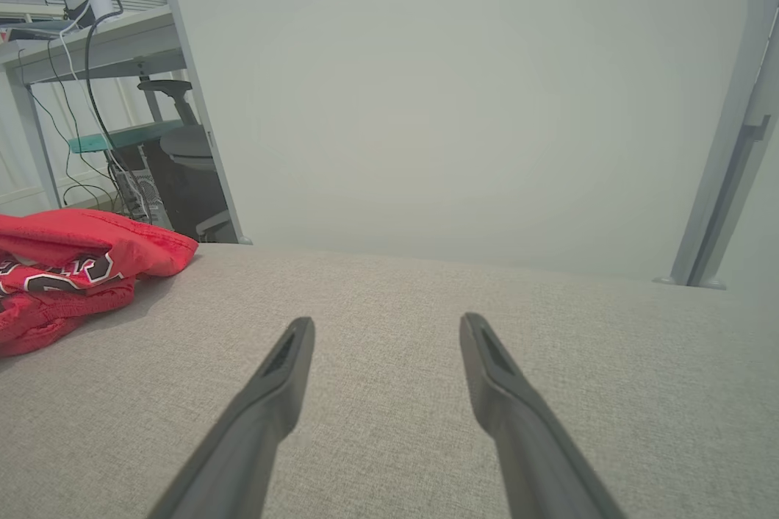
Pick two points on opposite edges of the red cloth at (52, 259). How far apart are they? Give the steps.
Real span ≈ 12.9 cm
Edge pixels: (50, 211), (56, 338)
Span in pixels = √((56 - 50)² + (338 - 211)²) = 127 px
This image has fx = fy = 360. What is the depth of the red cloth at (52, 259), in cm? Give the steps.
Depth = focal length · real span / span in pixels = 360 · 12.9 / 127 = 36.6 cm
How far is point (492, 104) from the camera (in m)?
0.574
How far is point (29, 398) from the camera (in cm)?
29.5
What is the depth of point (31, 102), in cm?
100.9
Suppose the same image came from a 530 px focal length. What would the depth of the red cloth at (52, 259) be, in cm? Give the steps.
Depth = focal length · real span / span in pixels = 530 · 12.9 / 127 = 53.8 cm
